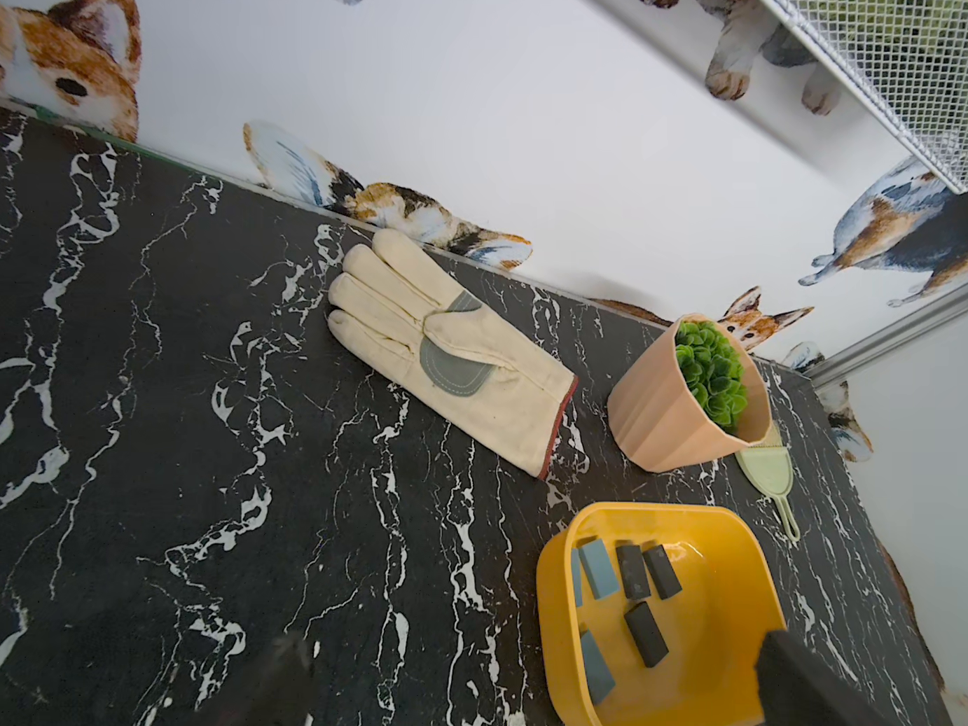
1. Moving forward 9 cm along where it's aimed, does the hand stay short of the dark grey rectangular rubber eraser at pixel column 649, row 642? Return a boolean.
true
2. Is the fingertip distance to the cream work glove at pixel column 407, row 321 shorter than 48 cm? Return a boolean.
true
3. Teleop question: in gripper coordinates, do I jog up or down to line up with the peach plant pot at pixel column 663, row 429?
down
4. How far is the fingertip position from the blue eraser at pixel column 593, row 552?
34 cm
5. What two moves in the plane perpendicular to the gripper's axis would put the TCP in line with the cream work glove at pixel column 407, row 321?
left by 12 cm and down by 5 cm
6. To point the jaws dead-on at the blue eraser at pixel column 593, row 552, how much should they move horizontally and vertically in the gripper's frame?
right by 5 cm and down by 22 cm
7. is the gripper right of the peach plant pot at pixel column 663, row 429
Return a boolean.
false
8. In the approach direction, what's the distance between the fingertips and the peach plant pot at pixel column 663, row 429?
32 cm
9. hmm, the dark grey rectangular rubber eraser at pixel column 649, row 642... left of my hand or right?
right
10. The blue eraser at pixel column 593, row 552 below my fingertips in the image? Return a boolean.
false
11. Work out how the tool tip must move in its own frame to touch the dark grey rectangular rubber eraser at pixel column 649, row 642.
right by 10 cm, down by 28 cm and forward by 21 cm
